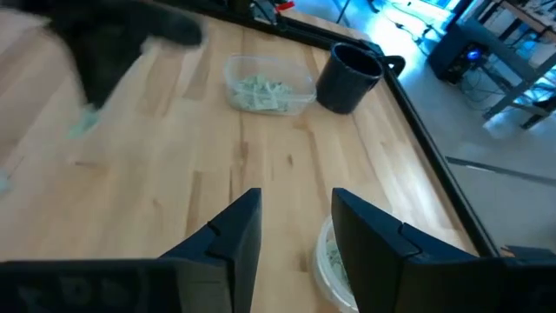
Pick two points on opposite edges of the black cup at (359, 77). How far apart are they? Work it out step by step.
Physical size ≈ 11.3 cm
Opposite edges: (352, 111), (365, 51)
Size in the image = sqrt((365 - 352)^2 + (111 - 51)^2) = 61 px
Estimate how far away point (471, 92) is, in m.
3.280
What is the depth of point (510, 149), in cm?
266.2
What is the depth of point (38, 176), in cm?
27.2
